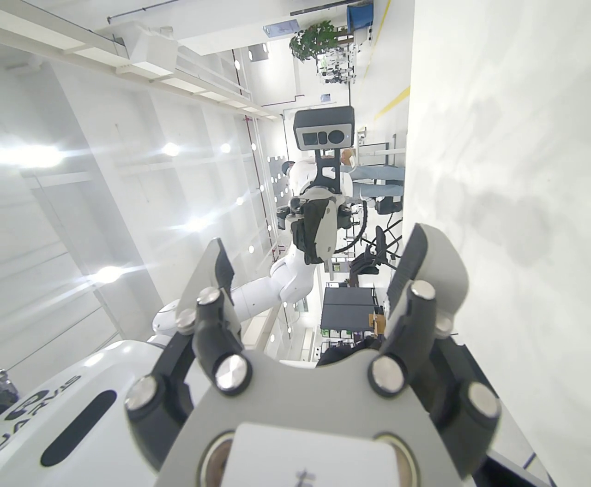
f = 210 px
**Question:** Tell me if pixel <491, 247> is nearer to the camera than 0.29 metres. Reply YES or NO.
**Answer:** YES.

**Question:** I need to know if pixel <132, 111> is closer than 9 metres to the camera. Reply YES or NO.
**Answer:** YES.

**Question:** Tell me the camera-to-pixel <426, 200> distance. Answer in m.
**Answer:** Roughly 0.38 metres.

